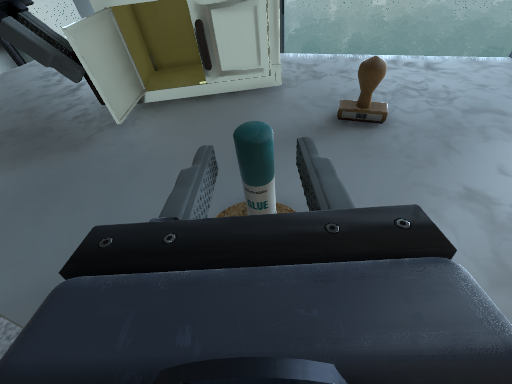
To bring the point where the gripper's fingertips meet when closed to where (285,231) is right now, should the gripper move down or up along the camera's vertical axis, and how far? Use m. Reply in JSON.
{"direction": "down", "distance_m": 0.038}

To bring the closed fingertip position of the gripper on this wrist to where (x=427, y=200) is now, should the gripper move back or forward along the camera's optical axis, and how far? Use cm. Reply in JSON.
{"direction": "forward", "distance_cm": 6.0}

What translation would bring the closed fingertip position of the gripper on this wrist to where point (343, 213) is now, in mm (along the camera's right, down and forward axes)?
(28, 33, -86)

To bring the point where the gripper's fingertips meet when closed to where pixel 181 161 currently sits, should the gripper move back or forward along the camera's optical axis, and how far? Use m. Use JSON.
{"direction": "forward", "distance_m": 0.135}

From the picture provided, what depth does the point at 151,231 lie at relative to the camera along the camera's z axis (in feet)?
0.253

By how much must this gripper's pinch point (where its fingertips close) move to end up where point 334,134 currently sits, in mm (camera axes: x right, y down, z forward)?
(102, -49, 144)

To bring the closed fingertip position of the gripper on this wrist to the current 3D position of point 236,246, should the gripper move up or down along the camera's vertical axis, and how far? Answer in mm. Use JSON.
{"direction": "down", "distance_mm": 42}

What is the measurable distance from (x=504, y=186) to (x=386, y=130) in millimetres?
128

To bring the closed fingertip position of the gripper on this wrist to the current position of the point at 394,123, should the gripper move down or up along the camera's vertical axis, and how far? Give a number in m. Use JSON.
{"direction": "up", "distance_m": 0.065}

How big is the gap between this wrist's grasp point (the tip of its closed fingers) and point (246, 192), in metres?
0.030

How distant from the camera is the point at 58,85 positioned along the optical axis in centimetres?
52.3

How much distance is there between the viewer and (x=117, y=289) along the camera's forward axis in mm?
60

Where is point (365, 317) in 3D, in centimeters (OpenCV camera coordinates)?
(2.3, 2.6, 5.0)

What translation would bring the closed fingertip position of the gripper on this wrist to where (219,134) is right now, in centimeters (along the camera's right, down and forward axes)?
(-5.1, -5.5, 16.9)

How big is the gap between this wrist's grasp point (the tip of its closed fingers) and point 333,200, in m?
0.076

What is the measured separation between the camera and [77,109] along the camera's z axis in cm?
42.9

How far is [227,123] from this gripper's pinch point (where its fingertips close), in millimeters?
206

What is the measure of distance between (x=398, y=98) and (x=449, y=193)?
193mm

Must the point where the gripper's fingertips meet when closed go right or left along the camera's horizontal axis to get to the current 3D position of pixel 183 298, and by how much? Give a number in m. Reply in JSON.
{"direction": "left", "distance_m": 0.017}

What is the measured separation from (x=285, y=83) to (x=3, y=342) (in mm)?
1325
